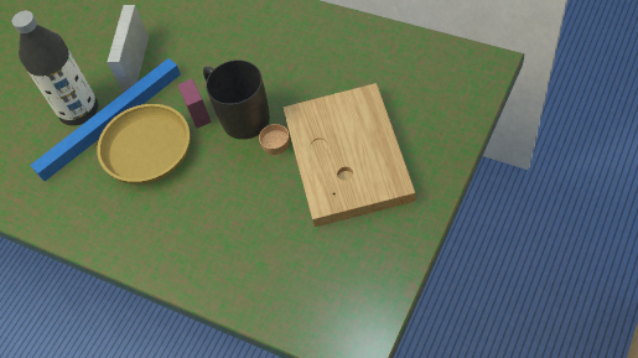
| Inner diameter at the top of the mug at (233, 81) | 7.8 centimeters |
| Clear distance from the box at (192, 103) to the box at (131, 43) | 9.7 centimeters |
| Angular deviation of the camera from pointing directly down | 33 degrees |
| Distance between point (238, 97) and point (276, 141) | 10.4 centimeters |
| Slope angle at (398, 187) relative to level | 0 degrees |
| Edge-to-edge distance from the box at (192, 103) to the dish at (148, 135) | 1.0 centimeters |
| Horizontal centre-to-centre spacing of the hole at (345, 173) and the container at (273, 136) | 12.9 centimeters |
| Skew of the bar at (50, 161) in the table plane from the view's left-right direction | 44 degrees |
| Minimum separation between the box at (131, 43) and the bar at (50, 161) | 0.7 centimeters |
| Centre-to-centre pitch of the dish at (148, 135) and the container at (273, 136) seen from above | 19.7 centimeters |
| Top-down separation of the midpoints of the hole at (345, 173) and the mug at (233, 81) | 19.6 centimeters |
